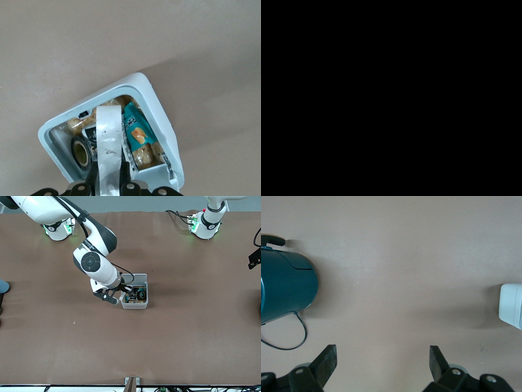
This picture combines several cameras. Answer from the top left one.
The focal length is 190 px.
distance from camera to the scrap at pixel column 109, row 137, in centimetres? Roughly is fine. Approx. 14 cm.
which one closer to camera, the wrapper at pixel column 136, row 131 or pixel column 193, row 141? The wrapper at pixel column 136, row 131.
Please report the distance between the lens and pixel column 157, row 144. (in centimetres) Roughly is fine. Approx. 26 cm.
